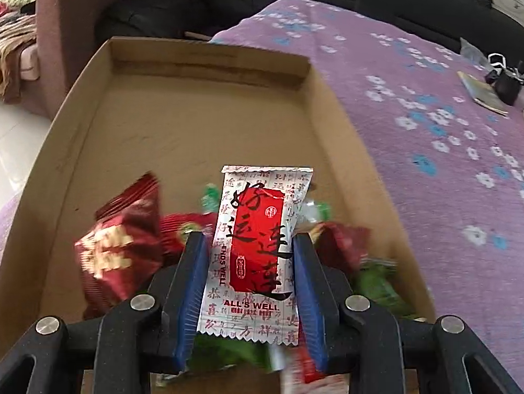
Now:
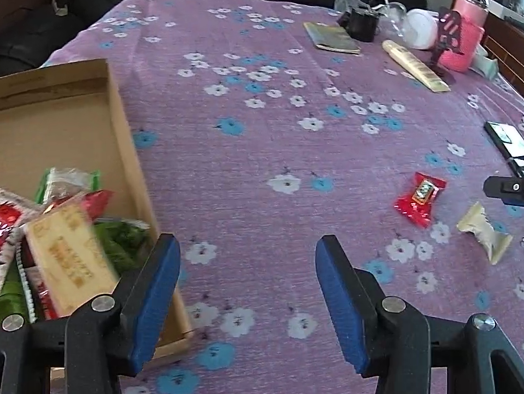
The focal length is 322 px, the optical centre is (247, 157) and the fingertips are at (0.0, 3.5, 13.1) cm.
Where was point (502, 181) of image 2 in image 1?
out of view
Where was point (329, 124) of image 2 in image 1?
[498, 184]
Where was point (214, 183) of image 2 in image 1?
[422, 221]
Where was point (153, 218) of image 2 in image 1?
[413, 256]
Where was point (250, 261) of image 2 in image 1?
[455, 306]
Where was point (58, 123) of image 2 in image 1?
[249, 113]
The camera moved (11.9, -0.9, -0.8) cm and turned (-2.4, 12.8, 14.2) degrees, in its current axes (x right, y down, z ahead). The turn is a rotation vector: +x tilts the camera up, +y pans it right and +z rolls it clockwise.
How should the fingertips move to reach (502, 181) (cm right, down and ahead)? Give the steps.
In image 1: out of view, so can't triangulate
Depth ≈ 21.4 cm
Right of the camera ≈ 22.2 cm
Down from the camera ≈ 2.0 cm
Offset = (right, down, depth) - fingertips = (22.2, 2.0, 21.4) - (0.0, 3.5, 13.1) = (22.2, -1.5, 8.3) cm
Between the fingers? no
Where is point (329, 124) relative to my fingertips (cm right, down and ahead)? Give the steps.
In image 1: (498, 184)
Lens distortion: too large to triangulate
Depth ≈ 33.7 cm
Right of the camera ≈ 8.9 cm
Down from the camera ≈ -3.5 cm
Offset = (right, down, depth) - fingertips = (8.9, -3.5, 33.7) - (0.0, 3.5, 13.1) = (8.9, -7.0, 20.6) cm
Between the fingers? no
